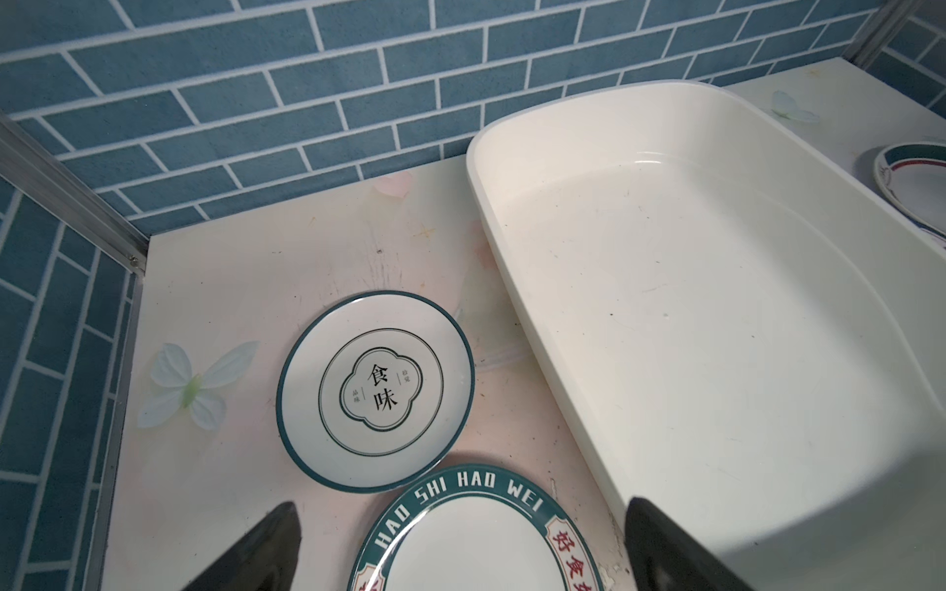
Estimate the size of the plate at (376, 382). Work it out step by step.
Real span ≈ 17.8 cm
Edges: (292, 350), (459, 433)
Span in pixels = √((459 − 292)² + (433 − 350)²) = 186 px
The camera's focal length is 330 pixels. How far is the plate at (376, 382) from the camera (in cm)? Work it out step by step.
Distance from the camera = focal length × real span / span in pixels = 330 × 17.8 / 186 = 31.6 cm
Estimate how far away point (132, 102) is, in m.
0.34
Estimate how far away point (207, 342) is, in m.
0.36
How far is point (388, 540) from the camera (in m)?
0.25
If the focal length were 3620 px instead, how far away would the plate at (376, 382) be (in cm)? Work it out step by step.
Distance from the camera = focal length × real span / span in pixels = 3620 × 17.8 / 186 = 346.4 cm
